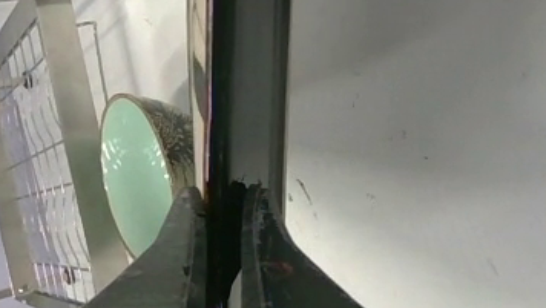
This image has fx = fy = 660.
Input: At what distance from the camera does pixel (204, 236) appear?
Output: Pixel (204, 236) sits about 110 mm away.
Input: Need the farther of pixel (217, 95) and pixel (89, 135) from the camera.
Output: Pixel (89, 135) is further.
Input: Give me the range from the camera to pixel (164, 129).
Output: Its depth is about 393 mm.
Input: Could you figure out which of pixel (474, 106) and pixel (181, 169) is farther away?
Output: Probably pixel (181, 169).
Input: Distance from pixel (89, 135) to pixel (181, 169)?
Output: approx 147 mm
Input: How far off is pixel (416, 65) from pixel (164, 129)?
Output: ~170 mm
